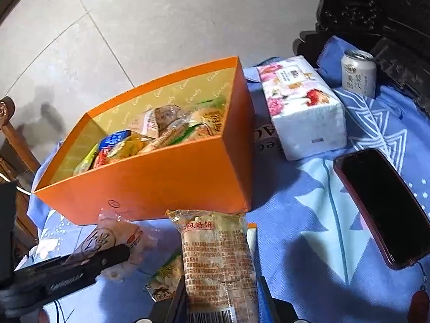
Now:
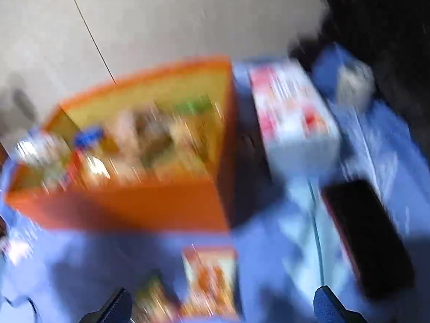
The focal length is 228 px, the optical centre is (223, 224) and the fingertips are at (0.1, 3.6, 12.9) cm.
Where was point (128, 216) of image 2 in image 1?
[150, 194]
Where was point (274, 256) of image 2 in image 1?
[292, 225]
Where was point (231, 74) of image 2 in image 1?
[240, 68]
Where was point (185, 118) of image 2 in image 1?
[200, 109]
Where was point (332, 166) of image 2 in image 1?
[342, 140]
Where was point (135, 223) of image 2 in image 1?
[157, 205]
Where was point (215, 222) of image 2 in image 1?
[235, 199]
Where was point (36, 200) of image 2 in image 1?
[64, 188]
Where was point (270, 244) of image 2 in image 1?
[288, 214]
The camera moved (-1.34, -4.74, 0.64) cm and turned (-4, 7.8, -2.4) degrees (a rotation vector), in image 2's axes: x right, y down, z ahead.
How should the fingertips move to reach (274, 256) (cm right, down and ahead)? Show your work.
In image 1: (292, 225)
Lens distortion: small
With the camera's turn undone = (292, 225) rotated by (4, -7.8, 2.4) degrees = (260, 211)
Parallax in y = 211 - 256 = -45 px
Pixels from centre = 211 - 224 = -13 px
Depth = (focal length * move down - pixels from centre * move ahead) / parallax = (228 * (-4.74) - (-13) * 0.64) / (-45) = (-1080.72 - (-8.32)) / (-45) = -1072.4 / (-45) = 23.8 cm
Right of the camera ~ 5.5 cm
Down from the camera ~ 3.3 cm
From the fingertips = (right, down, depth) - fingertips = (5.5, 3.3, 23.8) - (0.1, 3.6, 12.9) = (5.4, -0.3, 10.9) cm
Between the fingers? no
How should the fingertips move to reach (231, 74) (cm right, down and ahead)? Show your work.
In image 1: (240, 68)
Lens distortion: too large to triangulate
Depth by eye ~ 24.0 cm
Right of the camera ~ 1.0 cm
Down from the camera ~ -18.8 cm
From the fingertips = (right, down, depth) - fingertips = (1.0, -18.8, 24.0) - (0.1, 3.6, 12.9) = (0.9, -22.4, 11.1) cm
Between the fingers? no
